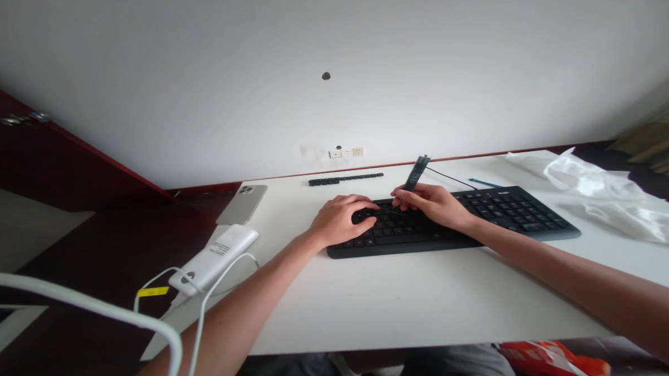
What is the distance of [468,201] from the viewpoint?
1.173ft

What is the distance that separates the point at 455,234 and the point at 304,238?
261mm

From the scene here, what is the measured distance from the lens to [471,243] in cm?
29.2

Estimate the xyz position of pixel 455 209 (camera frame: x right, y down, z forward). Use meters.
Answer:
(0.190, 0.044, 0.272)

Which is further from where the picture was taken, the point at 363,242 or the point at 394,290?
the point at 363,242

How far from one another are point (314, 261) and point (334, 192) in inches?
8.52

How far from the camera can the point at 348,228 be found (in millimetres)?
297

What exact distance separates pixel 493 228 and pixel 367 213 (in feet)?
0.654

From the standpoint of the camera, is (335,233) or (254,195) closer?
(335,233)

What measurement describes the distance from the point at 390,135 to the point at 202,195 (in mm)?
1930

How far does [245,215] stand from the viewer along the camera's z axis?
1.381 feet

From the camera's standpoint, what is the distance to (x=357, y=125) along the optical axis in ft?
3.981

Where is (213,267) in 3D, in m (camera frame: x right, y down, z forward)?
(-0.206, 0.179, 0.295)

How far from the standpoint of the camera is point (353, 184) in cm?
46.1

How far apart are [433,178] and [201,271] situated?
54.7 cm

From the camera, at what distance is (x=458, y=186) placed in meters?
0.410

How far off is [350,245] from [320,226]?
7.2 centimetres

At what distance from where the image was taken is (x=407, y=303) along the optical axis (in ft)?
0.794

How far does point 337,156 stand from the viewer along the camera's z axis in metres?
1.344

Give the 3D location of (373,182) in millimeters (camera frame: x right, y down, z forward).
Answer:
(105, -21, 461)
